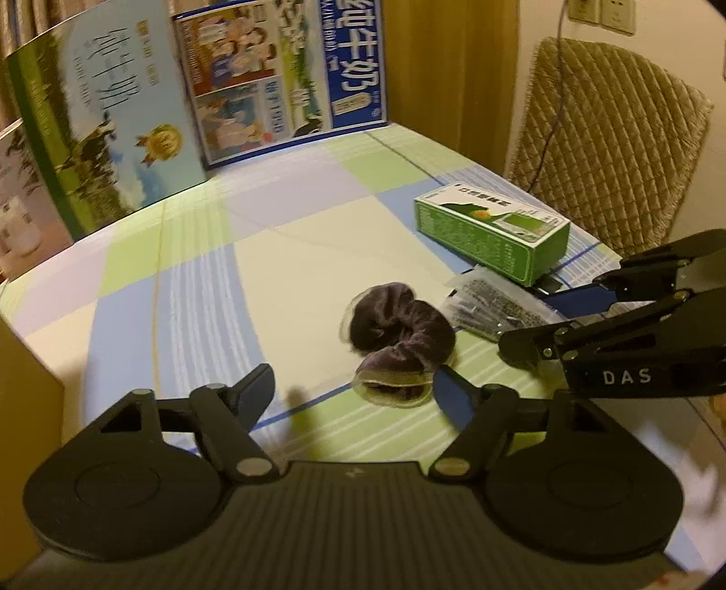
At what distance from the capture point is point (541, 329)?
0.503 ft

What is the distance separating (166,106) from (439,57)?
528mm

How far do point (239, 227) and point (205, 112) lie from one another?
0.647 feet

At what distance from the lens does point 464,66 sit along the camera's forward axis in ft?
1.966

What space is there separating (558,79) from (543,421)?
0.766 m

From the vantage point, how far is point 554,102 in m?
0.565

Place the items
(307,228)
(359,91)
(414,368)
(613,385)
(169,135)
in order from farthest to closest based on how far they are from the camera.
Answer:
(359,91), (169,135), (307,228), (414,368), (613,385)

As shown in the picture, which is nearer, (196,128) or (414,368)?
(414,368)

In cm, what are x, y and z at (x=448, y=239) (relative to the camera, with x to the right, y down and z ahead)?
(7.3, -3.7, 25.6)

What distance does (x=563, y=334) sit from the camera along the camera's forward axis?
0.133m

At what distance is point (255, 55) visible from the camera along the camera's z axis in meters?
0.345

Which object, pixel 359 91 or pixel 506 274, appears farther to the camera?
pixel 359 91

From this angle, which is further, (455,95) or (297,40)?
(455,95)

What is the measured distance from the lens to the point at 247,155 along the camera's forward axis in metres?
0.431

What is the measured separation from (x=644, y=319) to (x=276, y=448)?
0.602 feet

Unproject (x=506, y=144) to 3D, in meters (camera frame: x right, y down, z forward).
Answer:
(0.426, -0.399, 0.817)

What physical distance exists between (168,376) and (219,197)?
0.760 ft

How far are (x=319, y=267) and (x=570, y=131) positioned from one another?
0.667m

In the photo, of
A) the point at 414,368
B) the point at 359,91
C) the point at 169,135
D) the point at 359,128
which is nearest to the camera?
the point at 414,368

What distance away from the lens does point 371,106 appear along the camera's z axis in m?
0.457

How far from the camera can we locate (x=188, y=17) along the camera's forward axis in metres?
0.274

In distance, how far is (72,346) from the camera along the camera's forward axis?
0.211 metres

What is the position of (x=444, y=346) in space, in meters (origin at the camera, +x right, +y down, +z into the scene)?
(0.046, 0.031, 0.167)
